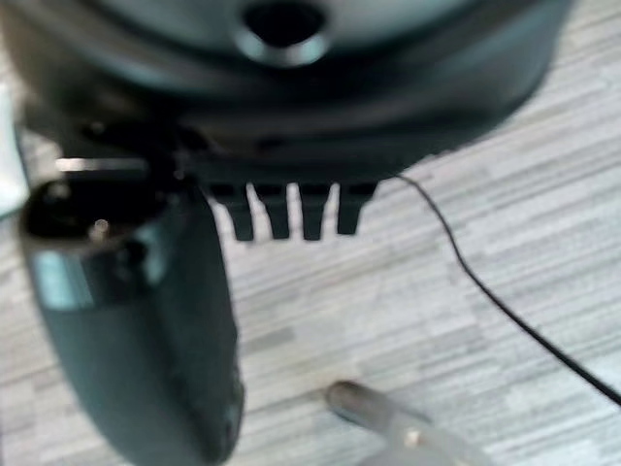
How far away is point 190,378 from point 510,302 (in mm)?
638

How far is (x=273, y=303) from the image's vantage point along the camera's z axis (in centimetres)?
63.5

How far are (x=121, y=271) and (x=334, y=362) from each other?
0.57m

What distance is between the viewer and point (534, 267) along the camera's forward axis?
0.57 meters

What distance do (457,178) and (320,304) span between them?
39.8 centimetres

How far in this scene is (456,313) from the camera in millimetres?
575

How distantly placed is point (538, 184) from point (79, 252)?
763 millimetres

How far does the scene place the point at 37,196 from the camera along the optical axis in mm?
74

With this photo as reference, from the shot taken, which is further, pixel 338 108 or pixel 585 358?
pixel 585 358

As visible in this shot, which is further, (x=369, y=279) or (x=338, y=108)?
(x=369, y=279)

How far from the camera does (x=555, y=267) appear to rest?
0.57 m

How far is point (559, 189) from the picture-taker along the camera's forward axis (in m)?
0.60

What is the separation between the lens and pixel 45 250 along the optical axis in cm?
6.6

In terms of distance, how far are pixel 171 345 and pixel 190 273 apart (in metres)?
0.02

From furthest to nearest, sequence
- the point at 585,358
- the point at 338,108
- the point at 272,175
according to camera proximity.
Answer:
1. the point at 585,358
2. the point at 272,175
3. the point at 338,108

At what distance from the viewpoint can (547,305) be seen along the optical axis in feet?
1.83

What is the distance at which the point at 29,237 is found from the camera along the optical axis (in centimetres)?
6.8

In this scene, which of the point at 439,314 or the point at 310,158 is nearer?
the point at 310,158

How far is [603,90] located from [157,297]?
3.073 ft

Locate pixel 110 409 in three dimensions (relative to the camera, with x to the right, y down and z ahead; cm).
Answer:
(-6.0, 5.0, 8.8)

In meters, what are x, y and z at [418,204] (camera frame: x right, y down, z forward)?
(0.234, -0.083, 0.629)

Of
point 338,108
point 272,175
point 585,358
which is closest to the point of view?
point 338,108

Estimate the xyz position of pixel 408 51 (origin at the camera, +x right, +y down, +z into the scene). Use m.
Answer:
(0.017, -0.032, 0.050)
